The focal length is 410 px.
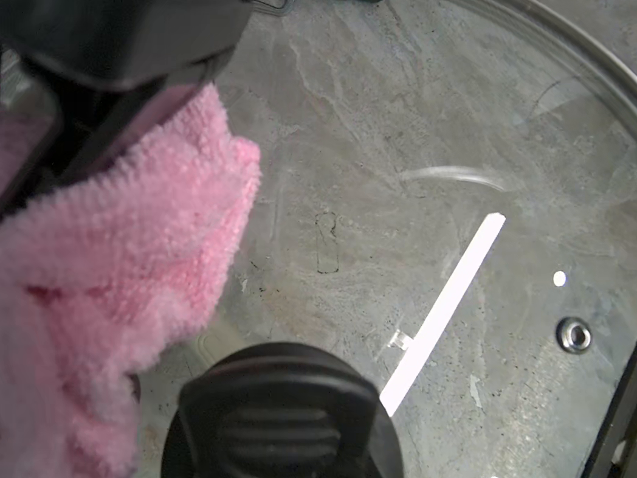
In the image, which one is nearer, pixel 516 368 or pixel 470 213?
pixel 516 368

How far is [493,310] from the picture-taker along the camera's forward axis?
13.91 inches

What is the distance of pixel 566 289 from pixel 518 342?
5.9 centimetres

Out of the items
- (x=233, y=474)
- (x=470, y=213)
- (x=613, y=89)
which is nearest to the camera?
(x=233, y=474)

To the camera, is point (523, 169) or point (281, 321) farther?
point (523, 169)

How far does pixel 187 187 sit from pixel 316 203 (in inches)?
12.22

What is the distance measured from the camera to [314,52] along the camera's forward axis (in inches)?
17.47

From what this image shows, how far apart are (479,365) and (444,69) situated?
0.272m

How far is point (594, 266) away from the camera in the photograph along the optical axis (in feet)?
1.188

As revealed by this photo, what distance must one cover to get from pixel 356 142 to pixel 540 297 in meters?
0.204

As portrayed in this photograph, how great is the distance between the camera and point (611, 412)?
1.075 feet

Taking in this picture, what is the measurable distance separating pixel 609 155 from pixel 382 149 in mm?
201

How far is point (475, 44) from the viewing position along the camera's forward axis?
1.430 feet

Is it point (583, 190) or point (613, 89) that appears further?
point (583, 190)

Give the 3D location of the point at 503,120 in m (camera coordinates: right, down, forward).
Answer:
(0.175, -0.106, 0.408)

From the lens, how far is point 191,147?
0.273ft

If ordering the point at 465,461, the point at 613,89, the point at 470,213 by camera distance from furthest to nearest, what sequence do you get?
the point at 470,213 > the point at 465,461 > the point at 613,89

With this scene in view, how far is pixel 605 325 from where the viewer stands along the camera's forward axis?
0.347 m

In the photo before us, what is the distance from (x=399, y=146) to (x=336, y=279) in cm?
13.8

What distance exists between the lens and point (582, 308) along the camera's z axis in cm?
35.1

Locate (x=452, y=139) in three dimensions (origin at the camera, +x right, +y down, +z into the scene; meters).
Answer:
(0.126, -0.089, 0.404)

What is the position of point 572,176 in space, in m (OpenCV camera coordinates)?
(0.225, -0.053, 0.387)

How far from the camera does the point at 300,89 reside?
0.430 metres
